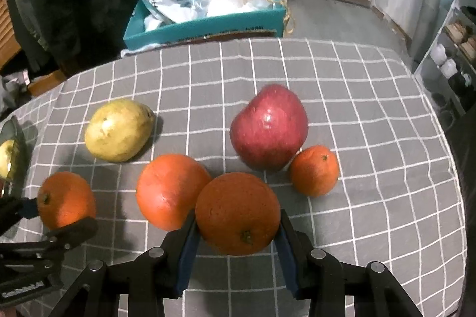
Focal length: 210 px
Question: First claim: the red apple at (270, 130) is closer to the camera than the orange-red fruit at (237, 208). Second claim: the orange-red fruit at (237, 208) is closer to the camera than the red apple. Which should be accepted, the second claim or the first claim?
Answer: the second claim

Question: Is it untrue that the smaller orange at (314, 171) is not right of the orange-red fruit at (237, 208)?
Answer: yes

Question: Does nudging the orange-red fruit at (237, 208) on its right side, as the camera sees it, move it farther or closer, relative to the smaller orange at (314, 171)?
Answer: farther

